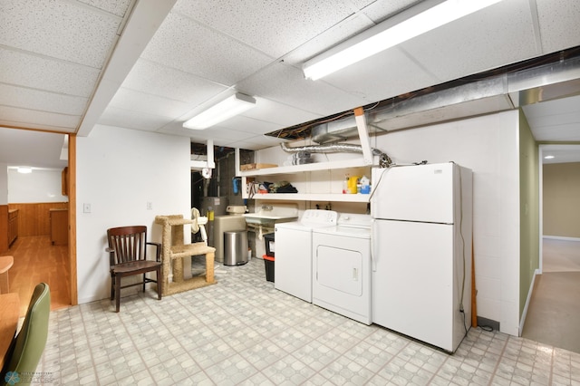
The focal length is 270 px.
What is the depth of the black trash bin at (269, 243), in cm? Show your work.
Edges: (269, 233), (270, 256)
Physical span ≈ 36.3 cm
Apparent span = √((270 - 269)² + (256 - 233)²) = 23 px
Distance = focal length × physical span / apparent span = 270 × 36.3 / 23 = 426.1 cm
